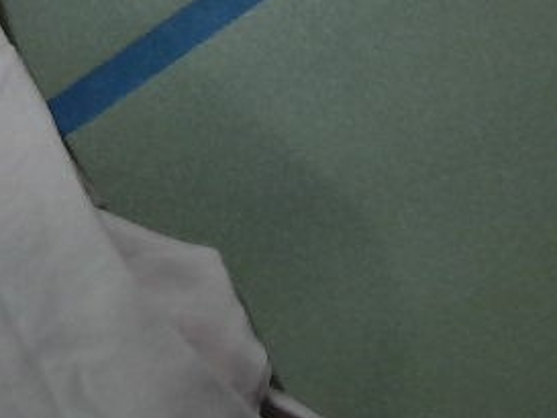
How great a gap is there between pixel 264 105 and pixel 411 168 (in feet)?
0.117

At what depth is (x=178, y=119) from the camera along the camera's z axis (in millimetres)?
212

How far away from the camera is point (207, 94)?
0.694ft

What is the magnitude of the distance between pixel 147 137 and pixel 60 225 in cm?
2.7

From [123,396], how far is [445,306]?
69 mm

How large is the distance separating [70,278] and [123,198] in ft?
0.068

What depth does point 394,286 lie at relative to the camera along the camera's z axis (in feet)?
0.639

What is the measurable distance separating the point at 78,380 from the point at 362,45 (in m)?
0.094

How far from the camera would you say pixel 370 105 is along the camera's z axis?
20.4 cm

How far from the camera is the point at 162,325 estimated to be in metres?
0.200

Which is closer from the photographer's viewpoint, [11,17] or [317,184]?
[317,184]

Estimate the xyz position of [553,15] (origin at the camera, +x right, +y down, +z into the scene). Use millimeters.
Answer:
(59, -42, 200)

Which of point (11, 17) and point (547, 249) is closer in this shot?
point (547, 249)

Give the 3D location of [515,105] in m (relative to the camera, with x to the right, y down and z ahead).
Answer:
(0.050, -0.022, 0.198)

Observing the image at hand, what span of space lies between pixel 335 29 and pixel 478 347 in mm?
76

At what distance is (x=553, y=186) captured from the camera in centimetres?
19.3

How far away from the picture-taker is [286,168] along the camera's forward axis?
0.204 meters

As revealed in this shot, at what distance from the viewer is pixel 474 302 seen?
0.627 feet

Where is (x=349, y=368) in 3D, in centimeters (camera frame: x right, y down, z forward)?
(1.4, 3.2, 19.3)

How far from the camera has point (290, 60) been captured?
209 mm
